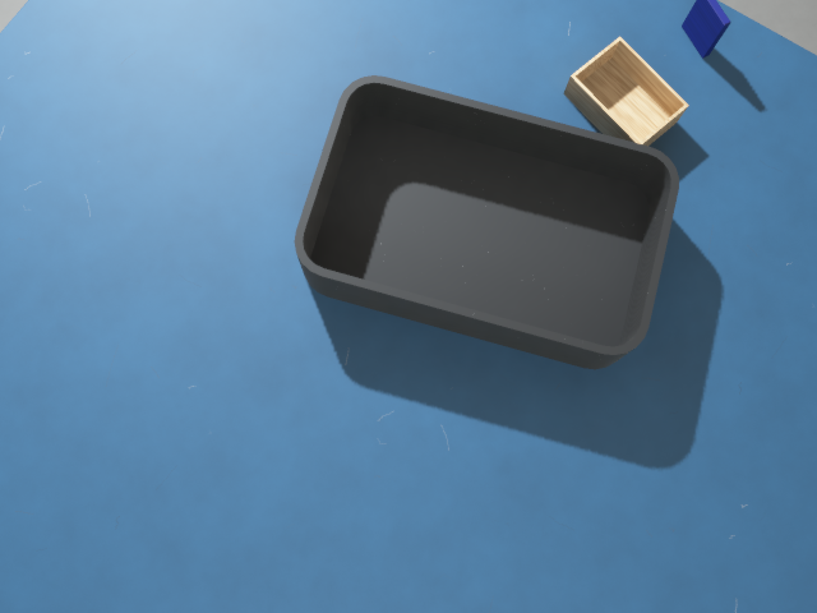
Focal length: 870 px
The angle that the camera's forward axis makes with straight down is 14 deg.
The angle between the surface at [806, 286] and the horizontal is 0 deg.
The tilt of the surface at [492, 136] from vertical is 0 deg.
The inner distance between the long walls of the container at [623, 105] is 55mm.
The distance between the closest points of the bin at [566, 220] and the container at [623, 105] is 14mm.
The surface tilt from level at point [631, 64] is 89 deg.
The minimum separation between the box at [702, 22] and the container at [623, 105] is 63mm.
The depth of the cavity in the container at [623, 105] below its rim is 30mm.
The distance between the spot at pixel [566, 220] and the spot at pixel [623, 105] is 124mm.
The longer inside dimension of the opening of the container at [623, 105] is 82mm.
